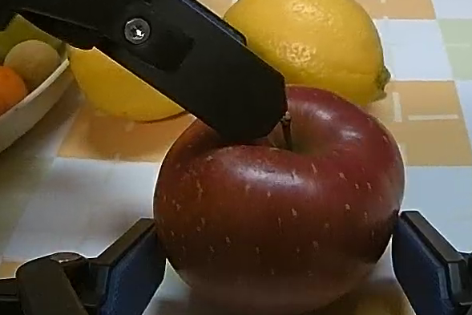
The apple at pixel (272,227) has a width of 3.9 centimetres.
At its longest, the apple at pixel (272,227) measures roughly 5.7 centimetres.
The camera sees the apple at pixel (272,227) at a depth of 11.7 centimetres.
